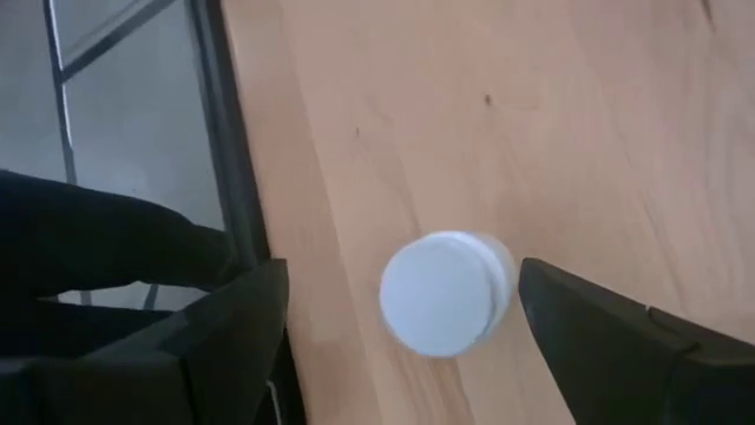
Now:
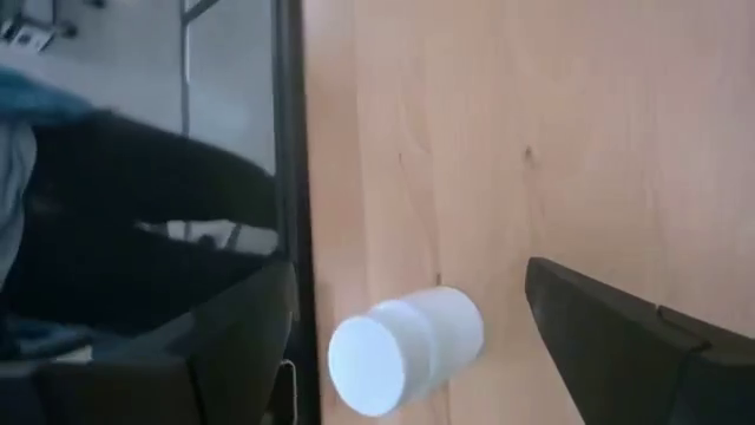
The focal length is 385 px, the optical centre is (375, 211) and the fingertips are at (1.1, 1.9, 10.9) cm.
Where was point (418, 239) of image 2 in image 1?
[391, 208]
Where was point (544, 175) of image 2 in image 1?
[508, 116]
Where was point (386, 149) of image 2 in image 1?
[339, 127]
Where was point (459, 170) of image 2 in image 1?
[420, 131]
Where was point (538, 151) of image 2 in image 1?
[495, 96]
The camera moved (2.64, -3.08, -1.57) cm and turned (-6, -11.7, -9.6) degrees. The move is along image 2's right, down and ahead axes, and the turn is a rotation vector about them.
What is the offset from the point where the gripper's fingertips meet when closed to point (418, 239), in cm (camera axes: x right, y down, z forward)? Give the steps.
Match in image 1: (391, 208)
Lens distortion: small
Without the rotation = (391, 208) rotated by (6, 11.7, 9.6) degrees = (475, 176)
Shift in y = 176 − 239 = -63 px
Pixels from centre = 176 − 211 = -35 px
Depth = (focal length × move down − pixels from centre × move ahead) / shift = (385 × (-3.08) − (-35) × (-1.57)) / (-63) = (-1185.8 − 54.95) / (-63) = -1240.75 / (-63) = 19.7 cm
Right of the camera = (x − centre x) × depth / focal length = (418 − 375) × 19.7 / 385 = 2.2 cm
Down from the camera = (y − centre y) × depth / focal length = (239 − 211) × 19.7 / 385 = 1.4 cm
Offset = (right, down, depth) − fingertips = (2.2, 1.4, 19.7) − (1.1, 1.9, 10.9) = (1.1, -0.5, 8.8) cm
Between the fingers? no
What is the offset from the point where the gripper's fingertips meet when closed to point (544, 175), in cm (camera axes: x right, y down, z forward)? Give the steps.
Match in image 1: (508, 116)
Lens distortion: small
Without the rotation = (508, 116) rotated by (6, 11.7, 9.6) degrees = (630, 94)
Shift in x = 630 − 544 = 86 px
Pixels from centre = 630 − 375 = 255 px
Depth = (focal length × move right − pixels from centre × move ahead) / shift = (385 × 2.64 − 255 × (-1.57)) / 86 = (1016.4 − (-400.35)) / 86 = 1416.75 / 86 = 16.5 cm
Right of the camera = (x − centre x) × depth / focal length = (544 − 375) × 16.5 / 385 = 7.2 cm
Down from the camera = (y − centre y) × depth / focal length = (175 − 211) × 16.5 / 385 = -1.5 cm
Offset = (right, down, depth) − fingertips = (7.2, -1.5, 16.5) − (1.1, 1.9, 10.9) = (6.1, -3.4, 5.6) cm
Between the fingers? no
